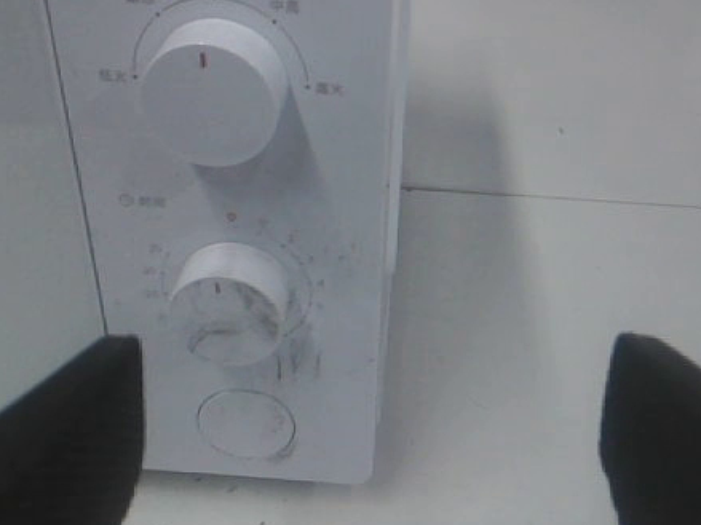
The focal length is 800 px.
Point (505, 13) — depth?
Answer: About 82.0 cm
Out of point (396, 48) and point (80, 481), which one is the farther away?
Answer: Point (396, 48)
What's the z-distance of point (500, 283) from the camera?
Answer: About 44.7 cm
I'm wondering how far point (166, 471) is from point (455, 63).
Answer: About 48.1 cm
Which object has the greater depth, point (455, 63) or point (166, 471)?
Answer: Point (455, 63)
